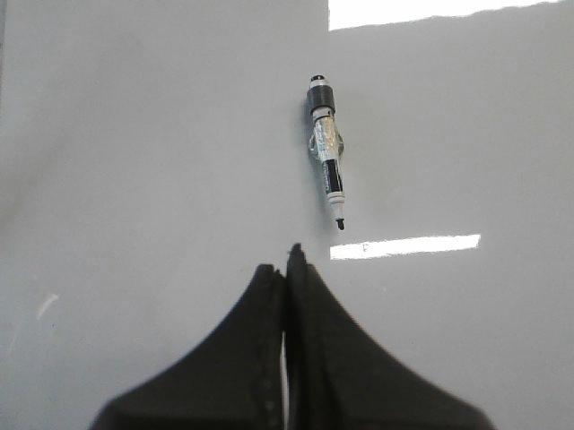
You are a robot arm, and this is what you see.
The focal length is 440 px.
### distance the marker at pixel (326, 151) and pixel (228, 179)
92 mm

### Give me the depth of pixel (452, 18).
416 mm

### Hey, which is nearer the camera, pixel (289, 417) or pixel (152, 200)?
Pixel (289, 417)

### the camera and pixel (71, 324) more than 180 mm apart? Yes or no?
Yes

